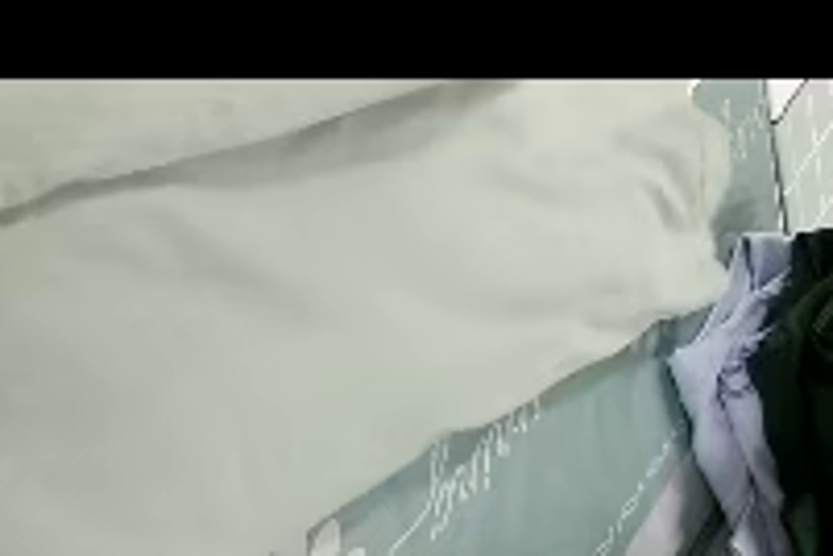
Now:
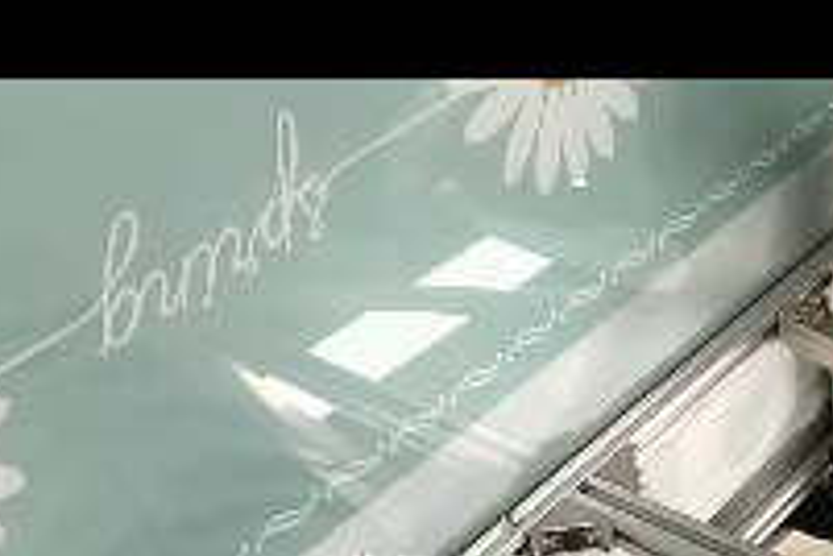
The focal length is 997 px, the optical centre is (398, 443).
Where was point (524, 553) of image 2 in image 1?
out of view
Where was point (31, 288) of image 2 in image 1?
out of view
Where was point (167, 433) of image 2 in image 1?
out of view
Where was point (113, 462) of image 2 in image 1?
out of view
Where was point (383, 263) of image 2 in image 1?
out of view
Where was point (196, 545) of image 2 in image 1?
out of view
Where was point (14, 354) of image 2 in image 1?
out of view
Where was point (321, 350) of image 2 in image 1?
out of view
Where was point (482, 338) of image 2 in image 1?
out of view
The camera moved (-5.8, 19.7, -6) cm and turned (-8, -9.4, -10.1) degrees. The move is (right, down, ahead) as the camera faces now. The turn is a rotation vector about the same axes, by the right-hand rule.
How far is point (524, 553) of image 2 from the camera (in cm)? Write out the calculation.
In image 1: out of view, so can't triangulate
Depth by eye ≈ 47.9 cm
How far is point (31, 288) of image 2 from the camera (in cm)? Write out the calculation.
In image 1: out of view, so can't triangulate
Depth by eye ≈ 29.7 cm
